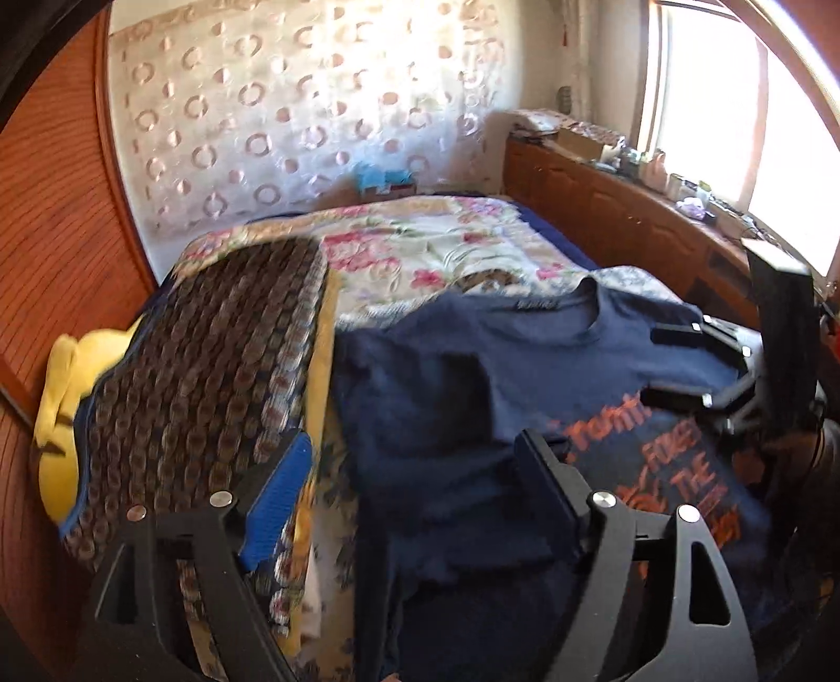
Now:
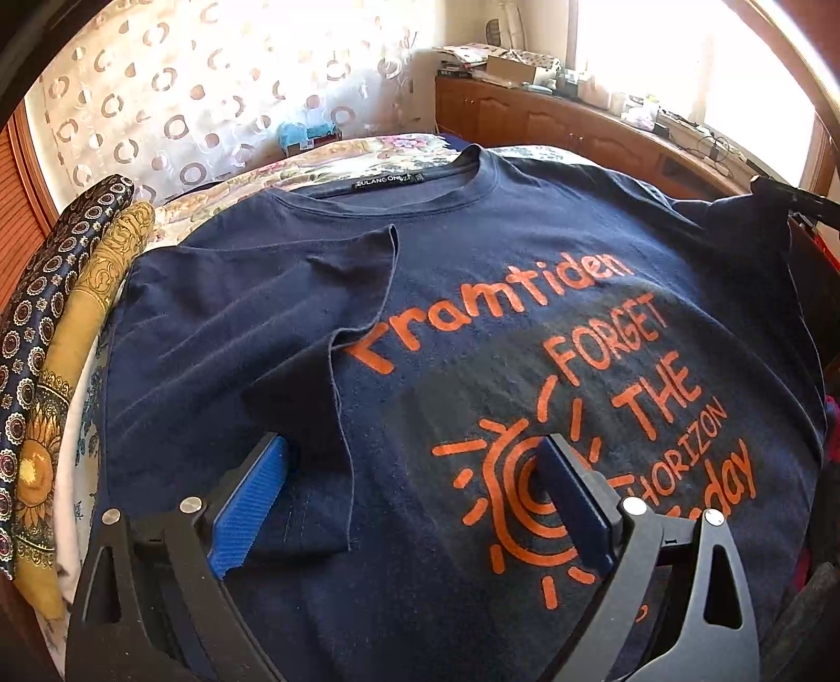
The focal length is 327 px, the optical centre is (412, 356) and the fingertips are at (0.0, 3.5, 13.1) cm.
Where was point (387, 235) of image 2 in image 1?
[551, 362]
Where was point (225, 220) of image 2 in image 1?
[424, 319]
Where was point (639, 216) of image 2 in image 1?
[703, 352]
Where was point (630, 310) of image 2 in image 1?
[684, 426]
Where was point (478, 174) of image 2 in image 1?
[600, 313]
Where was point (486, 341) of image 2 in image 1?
[614, 446]
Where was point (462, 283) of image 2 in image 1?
[601, 406]
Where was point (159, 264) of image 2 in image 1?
[376, 349]
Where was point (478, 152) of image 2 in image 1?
[594, 286]
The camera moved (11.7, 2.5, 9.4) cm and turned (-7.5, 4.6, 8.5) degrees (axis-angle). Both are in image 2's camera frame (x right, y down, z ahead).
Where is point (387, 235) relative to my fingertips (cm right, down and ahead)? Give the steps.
In image 1: (551, 362)
Lens distortion: too large to triangulate
Estimated depth ≈ 17.1 cm
Right of the camera ≈ -1.4 cm
Down from the camera ≈ -6.7 cm
From the fingertips = (right, down, depth) − fingertips = (-1.4, -6.7, 17.1) − (0.0, 3.5, 13.1) = (-1.4, -10.2, 4.0) cm
Between the fingers? no
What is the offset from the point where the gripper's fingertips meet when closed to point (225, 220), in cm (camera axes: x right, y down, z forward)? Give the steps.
In image 1: (424, 319)
Lens distortion: too large to triangulate
Estimated depth ≈ 19.9 cm
Right of the camera ≈ -14.0 cm
Down from the camera ≈ -10.2 cm
From the fingertips = (right, down, depth) − fingertips = (-14.0, -10.2, 19.9) − (0.0, 3.5, 13.1) = (-14.0, -13.7, 6.8) cm
Between the fingers? no
